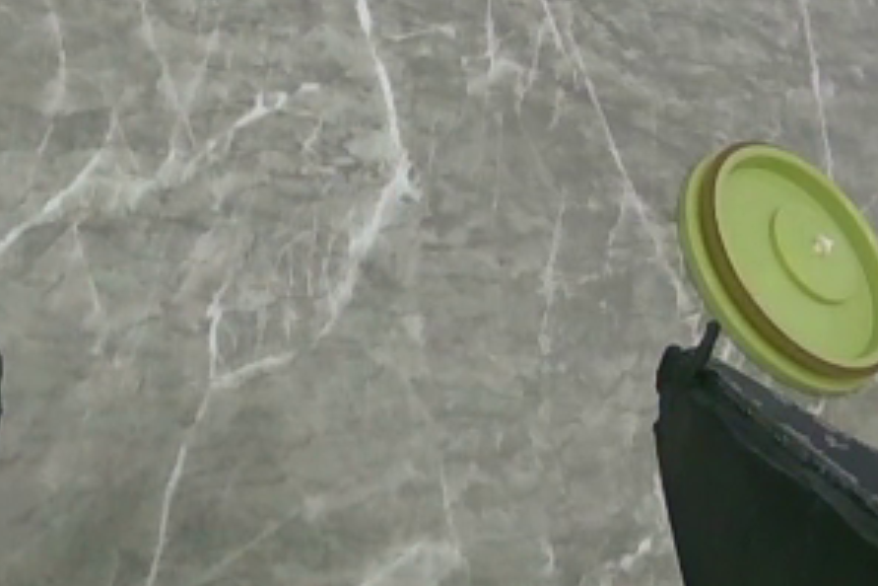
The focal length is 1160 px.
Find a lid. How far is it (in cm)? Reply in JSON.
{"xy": [790, 264], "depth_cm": 48.1}
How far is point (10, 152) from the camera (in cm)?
33.7
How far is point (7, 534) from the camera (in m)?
0.285
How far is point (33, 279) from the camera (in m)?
0.321
